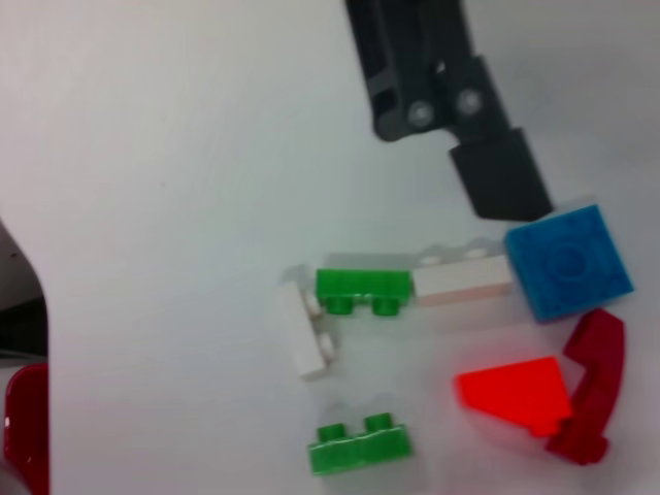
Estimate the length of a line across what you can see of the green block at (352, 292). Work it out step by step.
True size ≈ 3.2 cm
Opposite edges: (316, 291), (411, 294)
Apparent size = √((411 − 316)² + (294 − 291)²) = 95 px
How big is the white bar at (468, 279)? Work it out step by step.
True size ≈ 3.2 cm
Opposite edges: (414, 288), (511, 273)
Apparent size = √((511 − 414)² + (288 − 273)²) = 98 px
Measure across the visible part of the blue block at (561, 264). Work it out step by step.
True size ≈ 3.3 cm
Opposite edges: (522, 282), (613, 242)
Apparent size = √((613 − 522)² + (282 − 242)²) = 99 px
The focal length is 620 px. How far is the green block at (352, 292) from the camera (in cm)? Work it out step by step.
Distance = focal length × true size ÷ apparent size = 620 × 3.2 ÷ 95 = 20.9 cm
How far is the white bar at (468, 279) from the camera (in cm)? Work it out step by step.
Distance = focal length × true size ÷ apparent size = 620 × 3.2 ÷ 98 = 20.2 cm
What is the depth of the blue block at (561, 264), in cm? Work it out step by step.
Distance = focal length × true size ÷ apparent size = 620 × 3.3 ÷ 99 = 20.7 cm
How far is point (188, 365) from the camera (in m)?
0.218
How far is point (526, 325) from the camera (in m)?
0.215
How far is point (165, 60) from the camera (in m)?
0.253
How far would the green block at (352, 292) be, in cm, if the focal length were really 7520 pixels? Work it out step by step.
Distance = focal length × true size ÷ apparent size = 7520 × 3.2 ÷ 95 = 253.3 cm
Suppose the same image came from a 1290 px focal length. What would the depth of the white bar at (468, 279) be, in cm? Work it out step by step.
Distance = focal length × true size ÷ apparent size = 1290 × 3.2 ÷ 98 = 42.1 cm
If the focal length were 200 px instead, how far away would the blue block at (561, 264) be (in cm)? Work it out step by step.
Distance = focal length × true size ÷ apparent size = 200 × 3.3 ÷ 99 = 6.7 cm
